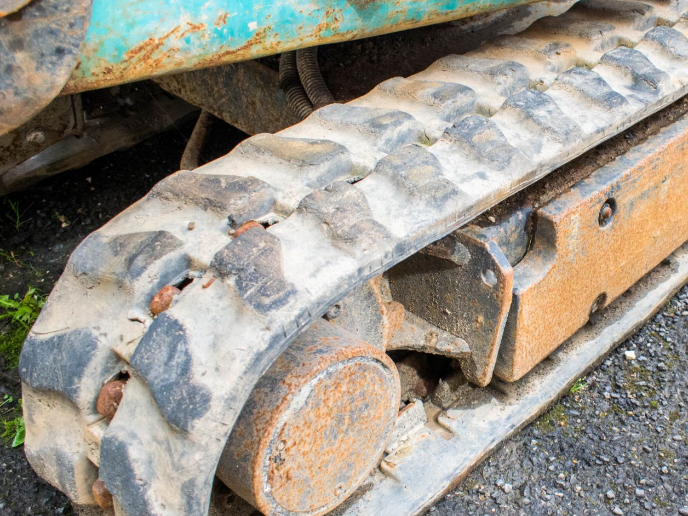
Query: Depth to the front idler roller at (312, 426), please.
Result: Roughly 1.7 metres from the viewpoint.
Query: is the spot at (54, 63) more distant from the lens than the spot at (566, 432)
(yes/no)
Result: no
Query: Quick one: depth of the rubber track at (355, 231)?
Result: The depth is 1.6 metres.
Query: is the spot at (507, 107) closer than 4 metres to the camera
(yes/no)
Result: yes
Query: What depth does the camera see the spot at (184, 493) at?
Result: I'd say 1.5 metres.
Query: Now find how far the spot at (566, 432) is from the front idler roller at (312, 426).
Result: 0.6 metres
